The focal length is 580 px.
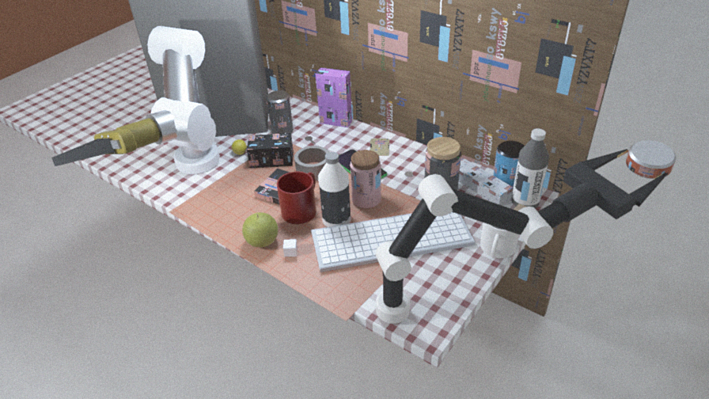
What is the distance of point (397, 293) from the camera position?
1.135 metres

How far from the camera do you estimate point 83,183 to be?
8.654 feet

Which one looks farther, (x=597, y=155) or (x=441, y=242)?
(x=597, y=155)

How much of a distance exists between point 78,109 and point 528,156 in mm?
1410

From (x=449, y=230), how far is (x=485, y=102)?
1.546 ft

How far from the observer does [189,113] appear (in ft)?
4.238

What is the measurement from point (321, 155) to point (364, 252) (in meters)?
0.384

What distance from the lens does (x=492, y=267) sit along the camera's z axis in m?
1.282

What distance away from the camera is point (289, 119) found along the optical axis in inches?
66.48

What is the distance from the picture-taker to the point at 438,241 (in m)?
1.327

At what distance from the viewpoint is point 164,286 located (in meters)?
2.135

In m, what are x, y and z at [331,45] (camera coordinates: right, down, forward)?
(-0.073, -0.495, 1.877)

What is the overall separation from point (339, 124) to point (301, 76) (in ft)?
1.285

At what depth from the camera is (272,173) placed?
60.64 inches

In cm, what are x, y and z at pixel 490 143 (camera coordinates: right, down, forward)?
(39.7, -16.3, 170.9)

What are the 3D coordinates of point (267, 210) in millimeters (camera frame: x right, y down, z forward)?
(-218, 29, 1457)

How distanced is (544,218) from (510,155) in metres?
0.400

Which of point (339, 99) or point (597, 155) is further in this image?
point (597, 155)

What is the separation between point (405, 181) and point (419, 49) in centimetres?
41.7

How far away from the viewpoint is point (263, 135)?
1.605 meters

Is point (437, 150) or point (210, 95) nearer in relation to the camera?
point (437, 150)

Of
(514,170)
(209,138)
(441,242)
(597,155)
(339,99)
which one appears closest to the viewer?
(441,242)

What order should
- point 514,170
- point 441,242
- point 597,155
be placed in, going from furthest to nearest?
point 597,155
point 514,170
point 441,242
